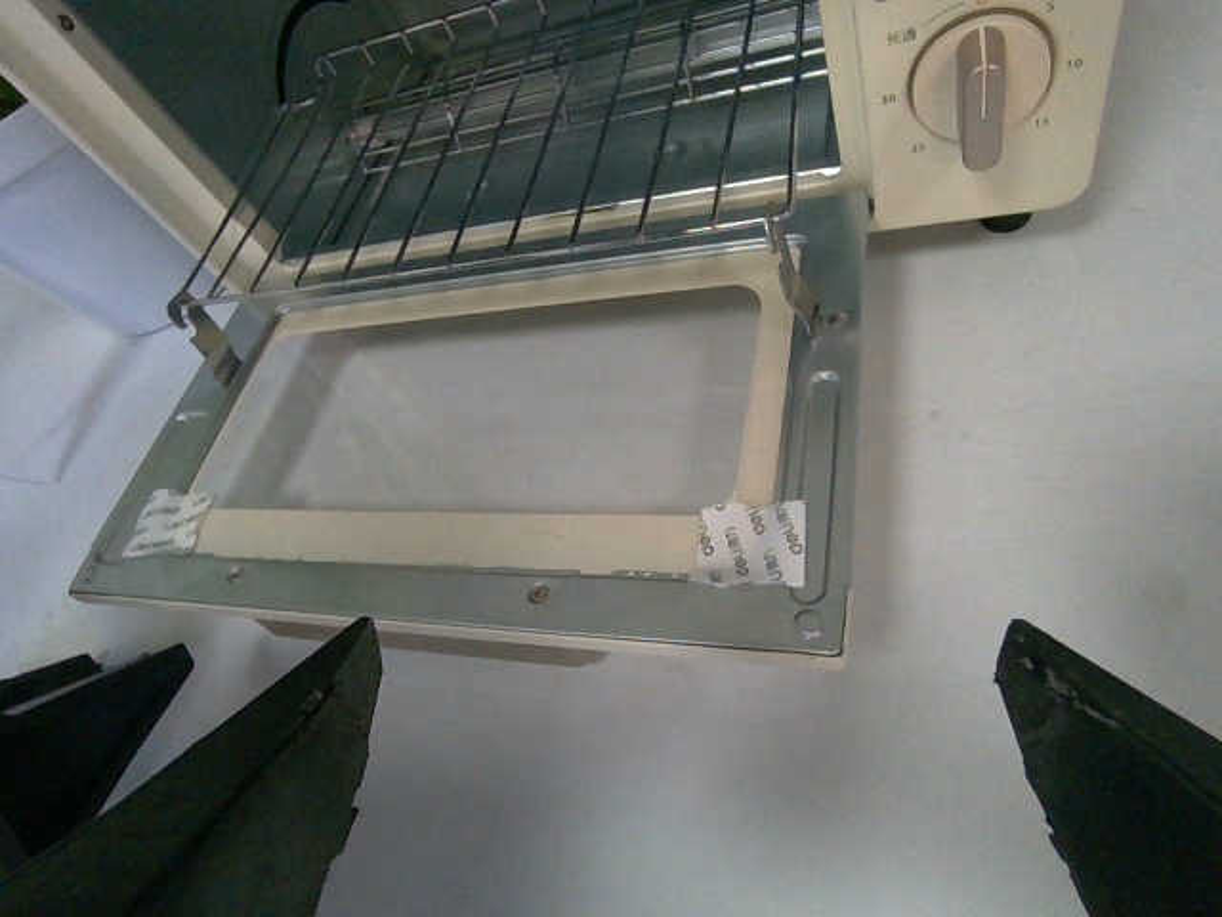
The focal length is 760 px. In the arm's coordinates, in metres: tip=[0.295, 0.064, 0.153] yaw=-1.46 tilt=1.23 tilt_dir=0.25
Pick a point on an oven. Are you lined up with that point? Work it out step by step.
Oven: pixel (541, 472)
Where the gripper would land if lowered vertically: (822, 849)
Gap right in the image ~ -0.083 m
Gap up in the image ~ 0.135 m
Image right, in the arm's axes = (cos(yaw), sin(yaw)) = (cos(-1.46), sin(-1.46)) = (0.111, -0.994)
Image up, in the arm's axes = (-sin(yaw), cos(yaw)) = (0.994, 0.111)
Move = gap right * image right + gap up * image up = -0.083 * (0.111, -0.994) + 0.135 * (0.994, 0.111) = (0.125, 0.097) m
Goal = tip + move = (0.295, 0.064) + (0.125, 0.097) = (0.420, 0.161) m
Distance to move = sqrt(0.125**2 + 0.097**2) = 0.158 m
Lined up (within 0.02 m)? 0.158 >= 0.02, so no
